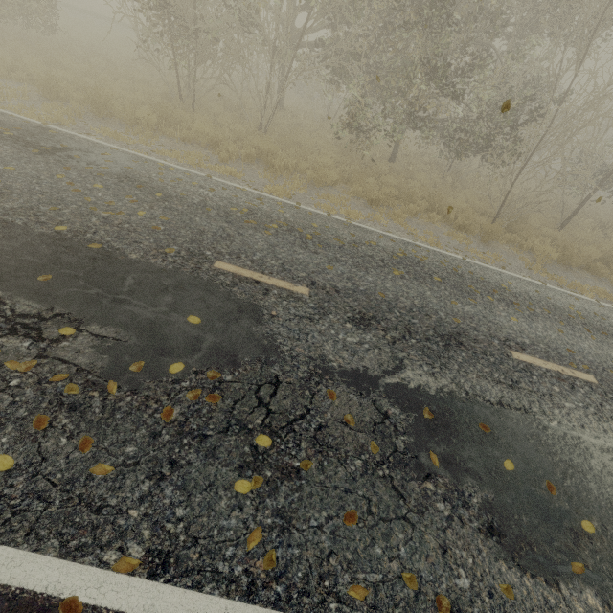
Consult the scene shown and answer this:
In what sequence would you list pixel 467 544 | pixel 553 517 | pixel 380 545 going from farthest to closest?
pixel 553 517 → pixel 467 544 → pixel 380 545

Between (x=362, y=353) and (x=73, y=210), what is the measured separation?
493 centimetres

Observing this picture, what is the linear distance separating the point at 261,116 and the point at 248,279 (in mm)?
12353

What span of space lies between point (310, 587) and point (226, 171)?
8599 mm

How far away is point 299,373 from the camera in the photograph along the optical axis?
360 cm

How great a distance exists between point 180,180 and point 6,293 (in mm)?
4330

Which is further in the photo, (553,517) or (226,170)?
(226,170)

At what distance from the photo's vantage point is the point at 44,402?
2676mm

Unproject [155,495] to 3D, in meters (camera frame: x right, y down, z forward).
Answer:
(-1.19, 1.49, 2.41)

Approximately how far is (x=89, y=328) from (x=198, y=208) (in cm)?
342

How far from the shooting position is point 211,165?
329 inches

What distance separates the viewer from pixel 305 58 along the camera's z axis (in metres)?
11.1

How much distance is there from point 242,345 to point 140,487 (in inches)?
65.9

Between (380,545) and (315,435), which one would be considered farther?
(315,435)

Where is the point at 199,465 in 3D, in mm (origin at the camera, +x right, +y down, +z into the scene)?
(-919, 1364, 2637)

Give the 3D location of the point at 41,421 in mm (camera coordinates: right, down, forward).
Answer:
(-2206, 961, 2553)

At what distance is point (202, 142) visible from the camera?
9.50 m

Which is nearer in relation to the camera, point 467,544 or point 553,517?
point 467,544

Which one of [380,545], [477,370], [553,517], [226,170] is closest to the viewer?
[380,545]

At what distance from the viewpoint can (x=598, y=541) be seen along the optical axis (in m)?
3.06

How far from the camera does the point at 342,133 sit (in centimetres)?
1120

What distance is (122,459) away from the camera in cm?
252

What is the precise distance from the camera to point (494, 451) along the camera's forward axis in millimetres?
3508
